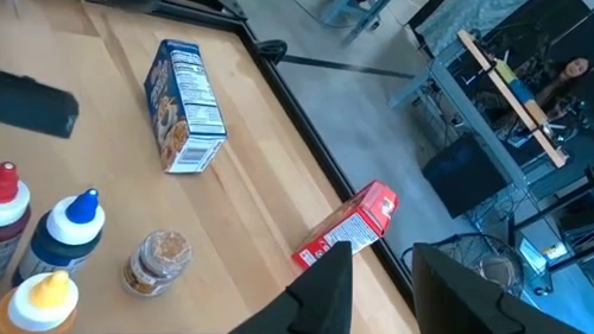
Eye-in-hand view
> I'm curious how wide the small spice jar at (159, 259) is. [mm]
36 millimeters.
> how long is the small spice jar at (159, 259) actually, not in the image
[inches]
2.5 inches.
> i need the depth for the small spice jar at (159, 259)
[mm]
293 millimeters.
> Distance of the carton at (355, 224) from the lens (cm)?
40.4 centimeters.
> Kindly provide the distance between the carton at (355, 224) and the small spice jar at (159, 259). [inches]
7.4 inches.
